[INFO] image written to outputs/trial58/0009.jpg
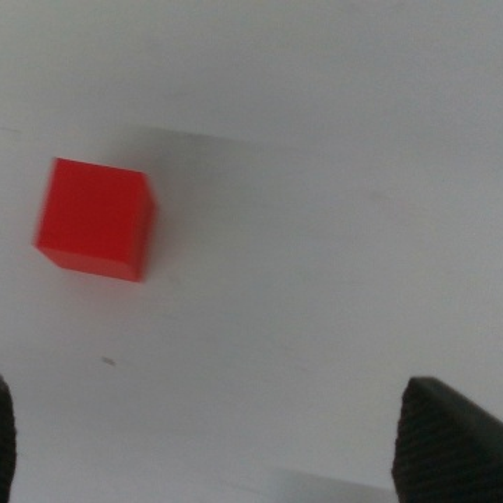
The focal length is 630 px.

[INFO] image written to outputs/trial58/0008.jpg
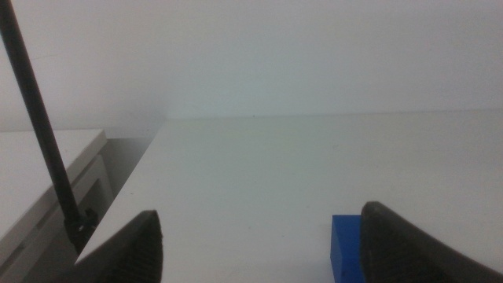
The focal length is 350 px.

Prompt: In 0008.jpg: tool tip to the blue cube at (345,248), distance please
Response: 0.174 m

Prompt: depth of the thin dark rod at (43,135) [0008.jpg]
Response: 0.429 m

